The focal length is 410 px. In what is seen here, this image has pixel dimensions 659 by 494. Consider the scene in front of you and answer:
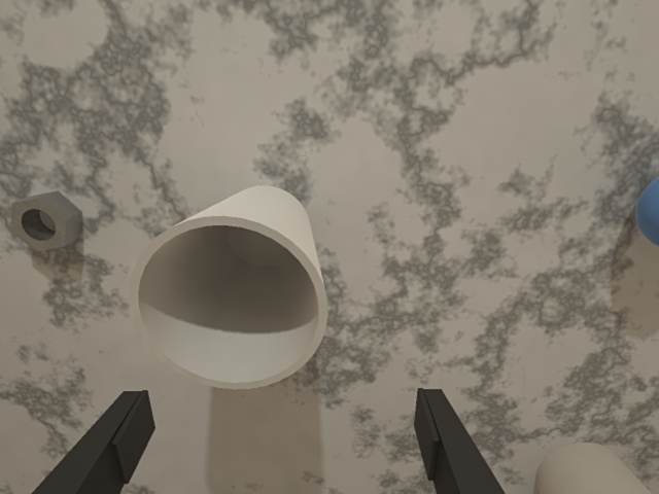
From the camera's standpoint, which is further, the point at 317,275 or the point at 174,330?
the point at 174,330

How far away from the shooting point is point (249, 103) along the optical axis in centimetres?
19.1

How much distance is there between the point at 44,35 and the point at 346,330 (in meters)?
0.204

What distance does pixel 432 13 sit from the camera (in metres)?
0.177

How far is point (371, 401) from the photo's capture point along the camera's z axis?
256 millimetres

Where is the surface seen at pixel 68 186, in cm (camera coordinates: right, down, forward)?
(-13.2, -3.0, 20.6)

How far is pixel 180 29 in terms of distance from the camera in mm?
180

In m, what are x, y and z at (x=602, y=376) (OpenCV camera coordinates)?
(0.165, 0.078, 0.248)

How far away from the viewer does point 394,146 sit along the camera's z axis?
0.198 metres

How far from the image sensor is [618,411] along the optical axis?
0.845 ft

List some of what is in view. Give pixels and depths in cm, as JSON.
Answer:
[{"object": "nut", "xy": [35, 226], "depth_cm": 20.8}, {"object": "cup", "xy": [233, 291], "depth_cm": 19.3}]

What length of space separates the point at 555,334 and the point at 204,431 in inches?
8.86

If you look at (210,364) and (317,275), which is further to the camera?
(210,364)

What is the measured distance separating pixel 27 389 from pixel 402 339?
0.233 m

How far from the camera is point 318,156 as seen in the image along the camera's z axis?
0.200 meters

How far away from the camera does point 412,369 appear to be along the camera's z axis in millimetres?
247

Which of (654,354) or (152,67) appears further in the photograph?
(654,354)

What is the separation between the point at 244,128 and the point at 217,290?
0.078 metres
